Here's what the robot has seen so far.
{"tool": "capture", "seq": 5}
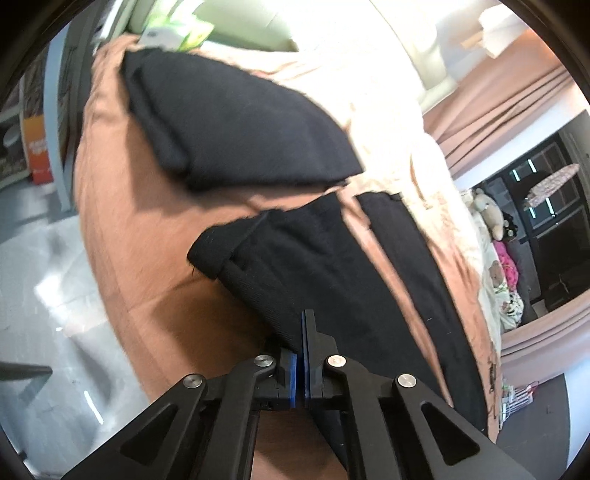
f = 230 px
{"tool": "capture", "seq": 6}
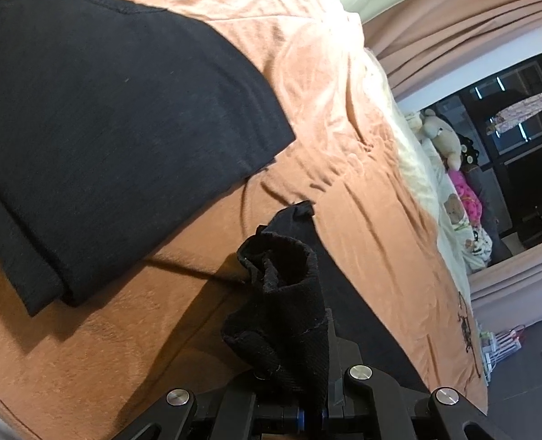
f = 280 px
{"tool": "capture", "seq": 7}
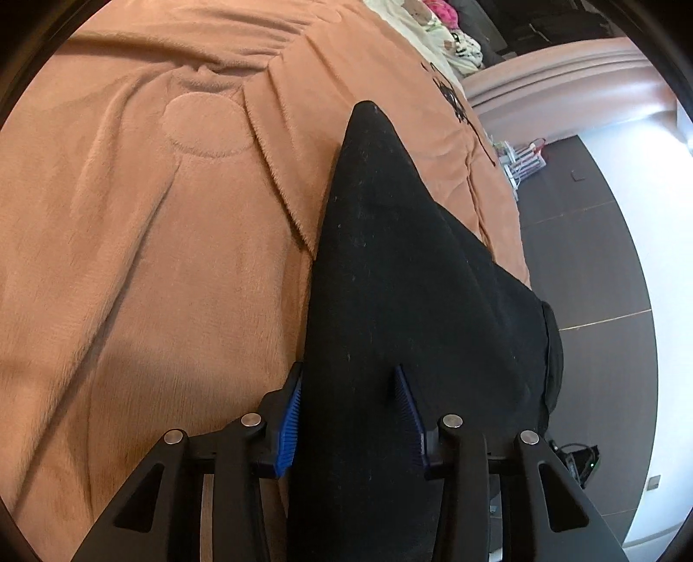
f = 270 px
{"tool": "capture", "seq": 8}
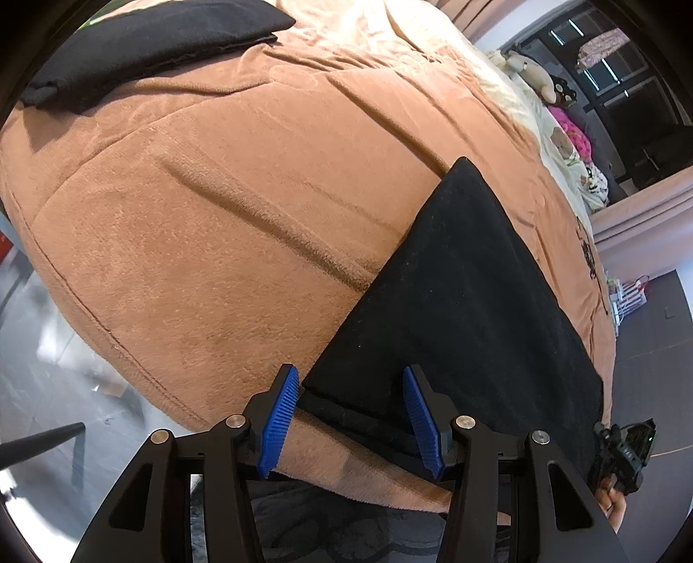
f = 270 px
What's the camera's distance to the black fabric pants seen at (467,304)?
approximately 6.7 in

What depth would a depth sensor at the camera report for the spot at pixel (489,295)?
approximately 7.3 in

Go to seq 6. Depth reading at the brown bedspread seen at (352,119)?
approximately 24.4 in

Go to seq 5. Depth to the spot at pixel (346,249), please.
approximately 9.5 in

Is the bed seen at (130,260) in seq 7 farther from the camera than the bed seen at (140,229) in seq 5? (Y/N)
N

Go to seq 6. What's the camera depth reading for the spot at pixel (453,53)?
approximately 40.8 in

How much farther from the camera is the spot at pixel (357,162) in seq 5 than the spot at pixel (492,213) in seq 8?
3.8 in

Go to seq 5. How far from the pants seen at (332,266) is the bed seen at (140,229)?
approximately 6.4 in

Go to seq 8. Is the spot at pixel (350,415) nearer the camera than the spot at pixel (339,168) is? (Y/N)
Y

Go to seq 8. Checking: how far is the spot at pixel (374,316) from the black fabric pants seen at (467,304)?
approximately 2.9 in

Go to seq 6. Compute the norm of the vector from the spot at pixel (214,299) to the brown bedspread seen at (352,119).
approximately 22.9 in

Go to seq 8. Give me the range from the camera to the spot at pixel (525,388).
approximately 7.2 in

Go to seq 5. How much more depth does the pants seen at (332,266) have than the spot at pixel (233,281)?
approximately 4.4 in

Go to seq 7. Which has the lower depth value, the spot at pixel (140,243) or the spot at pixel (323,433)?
the spot at pixel (140,243)

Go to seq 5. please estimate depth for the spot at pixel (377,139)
approximately 17.9 in

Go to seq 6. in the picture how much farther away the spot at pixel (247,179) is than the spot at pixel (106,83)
approximately 5.1 in

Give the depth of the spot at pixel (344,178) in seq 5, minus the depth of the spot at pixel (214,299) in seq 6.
4.1 in

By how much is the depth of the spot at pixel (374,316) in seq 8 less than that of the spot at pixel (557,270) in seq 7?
38.6 in

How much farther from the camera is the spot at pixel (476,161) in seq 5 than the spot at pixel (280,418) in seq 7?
37.8 in

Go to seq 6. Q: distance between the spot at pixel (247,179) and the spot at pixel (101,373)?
approximately 8.1 in

